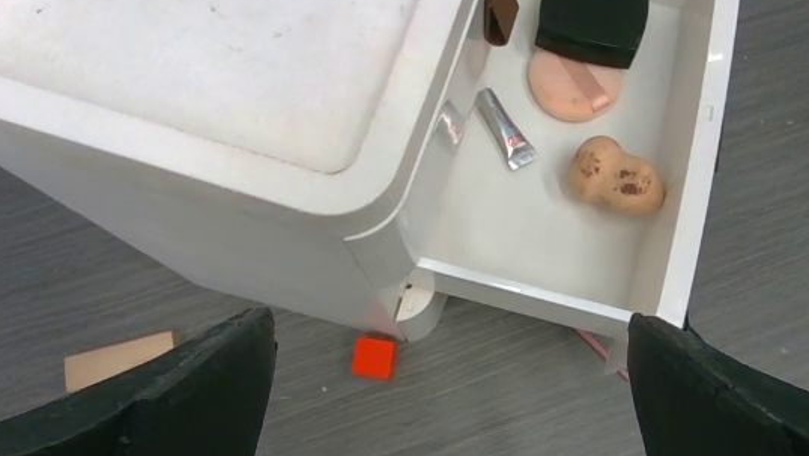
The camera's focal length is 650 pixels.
To sit at the horizontal centre of the frame, the drawer @ (528,250) should move left.
To sit at the horizontal centre of the frame, the black compact @ (594,5) should move left.
Considering only the image's vertical axis, the way the black compact @ (594,5) lies from the drawer @ (528,250) is up.
